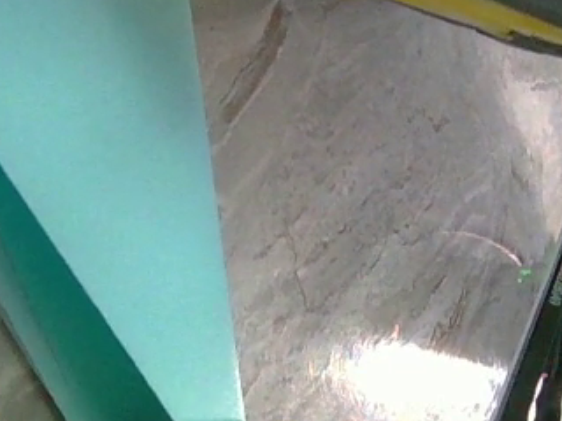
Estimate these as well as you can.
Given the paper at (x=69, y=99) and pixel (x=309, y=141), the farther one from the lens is pixel (x=309, y=141).
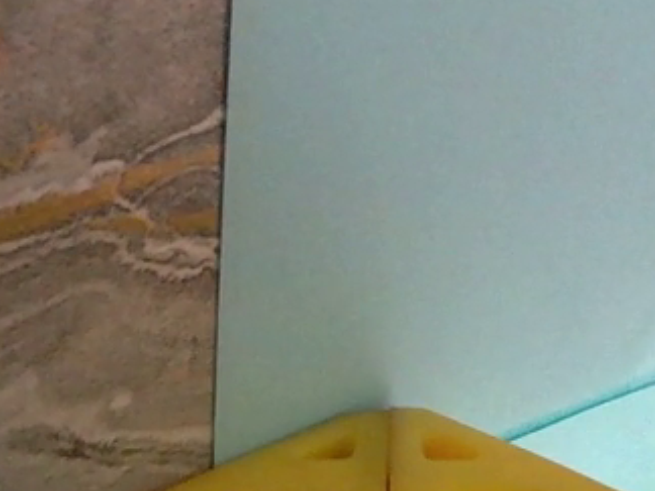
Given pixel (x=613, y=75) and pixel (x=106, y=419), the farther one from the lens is pixel (x=613, y=75).
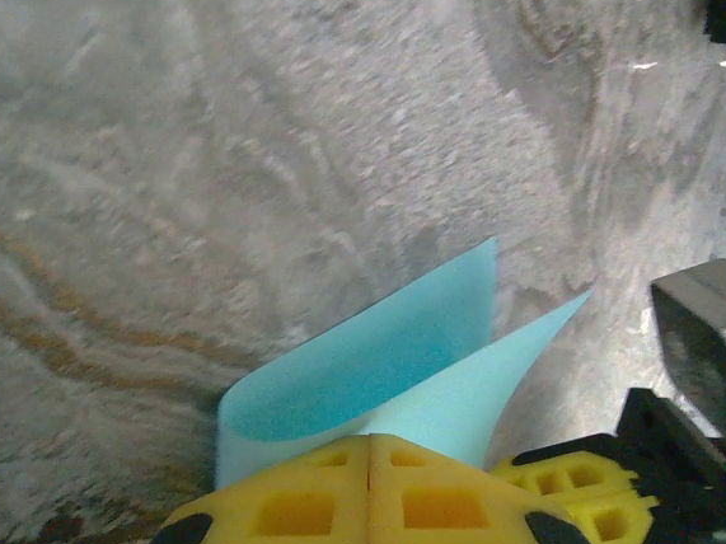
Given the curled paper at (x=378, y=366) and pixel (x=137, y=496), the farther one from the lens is the curled paper at (x=378, y=366).
